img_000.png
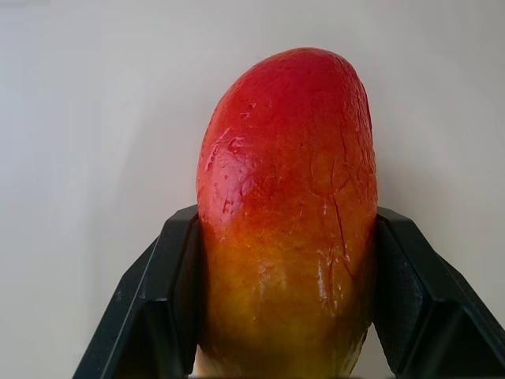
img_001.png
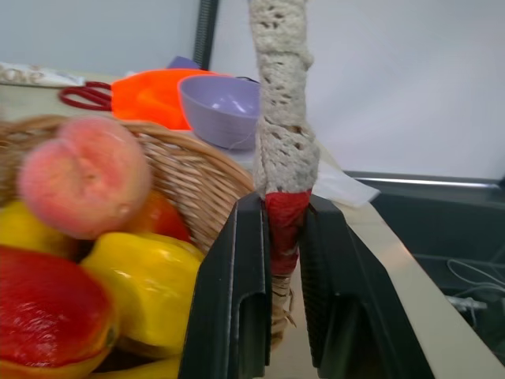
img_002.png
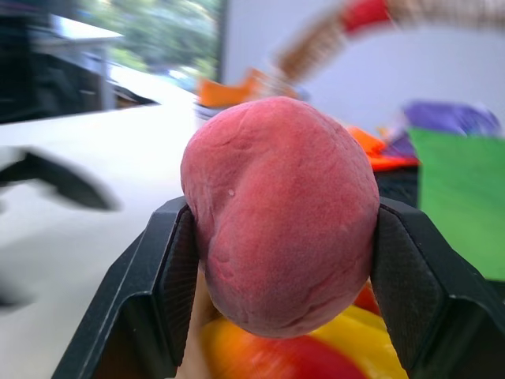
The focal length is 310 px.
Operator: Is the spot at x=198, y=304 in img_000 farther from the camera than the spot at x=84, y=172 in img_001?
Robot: No.
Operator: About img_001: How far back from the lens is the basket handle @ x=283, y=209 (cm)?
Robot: 7.9 cm.
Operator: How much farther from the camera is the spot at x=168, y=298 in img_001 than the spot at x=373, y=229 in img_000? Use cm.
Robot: 8.1 cm.
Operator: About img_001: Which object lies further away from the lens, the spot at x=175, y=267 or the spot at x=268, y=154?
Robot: The spot at x=175, y=267.
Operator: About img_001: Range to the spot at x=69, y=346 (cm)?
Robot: 11.1 cm.
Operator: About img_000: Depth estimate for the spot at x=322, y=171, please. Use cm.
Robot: 6.8 cm.
